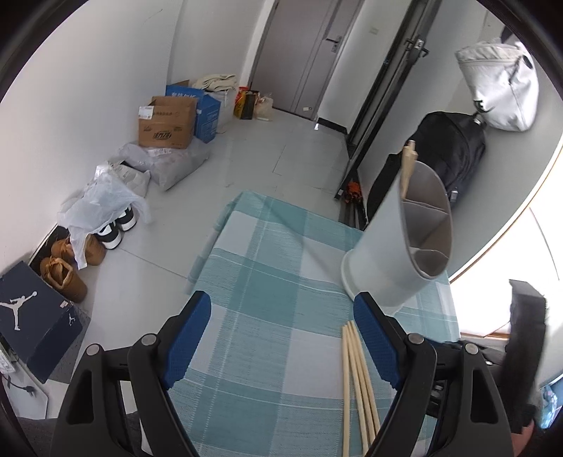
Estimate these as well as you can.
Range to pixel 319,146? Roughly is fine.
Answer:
1.70 metres
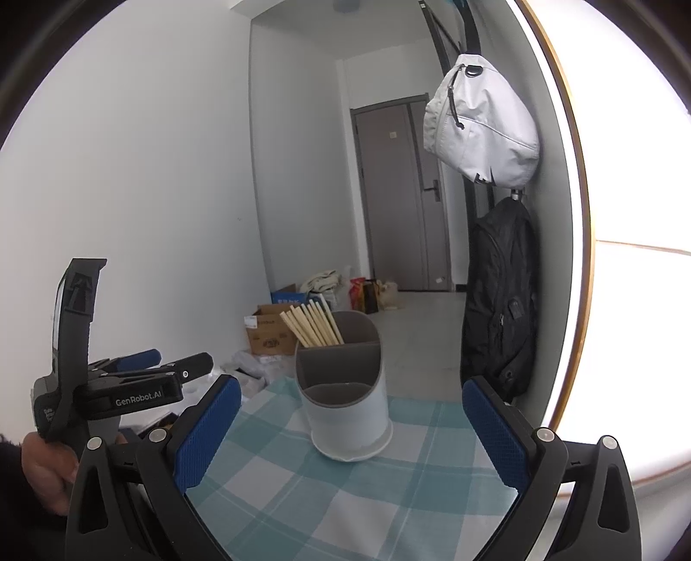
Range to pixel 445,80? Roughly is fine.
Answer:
0.32 metres
